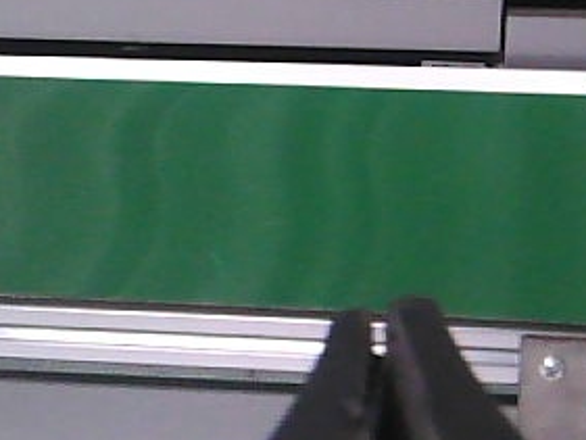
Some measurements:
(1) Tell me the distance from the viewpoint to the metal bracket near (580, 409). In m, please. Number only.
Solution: 0.306
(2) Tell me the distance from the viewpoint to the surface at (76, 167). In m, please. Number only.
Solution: 0.387
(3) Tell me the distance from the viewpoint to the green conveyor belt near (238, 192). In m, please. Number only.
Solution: 0.368
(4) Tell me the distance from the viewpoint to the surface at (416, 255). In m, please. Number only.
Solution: 0.329
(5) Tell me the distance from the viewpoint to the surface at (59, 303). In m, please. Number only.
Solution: 0.322
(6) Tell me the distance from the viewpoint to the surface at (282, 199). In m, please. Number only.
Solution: 0.362
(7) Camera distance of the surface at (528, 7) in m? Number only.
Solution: 0.602
